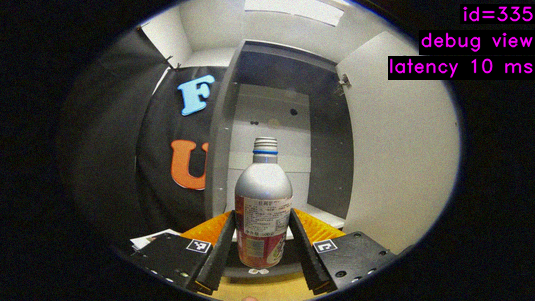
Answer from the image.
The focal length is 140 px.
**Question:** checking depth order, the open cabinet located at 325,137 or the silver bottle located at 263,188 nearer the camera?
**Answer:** silver bottle

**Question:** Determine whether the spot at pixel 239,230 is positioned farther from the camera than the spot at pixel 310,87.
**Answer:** Nope

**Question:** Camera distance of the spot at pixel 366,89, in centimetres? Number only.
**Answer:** 24

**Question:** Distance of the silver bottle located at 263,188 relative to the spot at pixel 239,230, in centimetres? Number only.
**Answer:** 6

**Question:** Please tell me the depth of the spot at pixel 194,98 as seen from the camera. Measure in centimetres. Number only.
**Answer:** 70

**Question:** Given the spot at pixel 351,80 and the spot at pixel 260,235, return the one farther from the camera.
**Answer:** spot at pixel 351,80

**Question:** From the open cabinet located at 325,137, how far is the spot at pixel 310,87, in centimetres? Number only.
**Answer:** 26

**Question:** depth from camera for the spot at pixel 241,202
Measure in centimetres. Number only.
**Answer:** 11

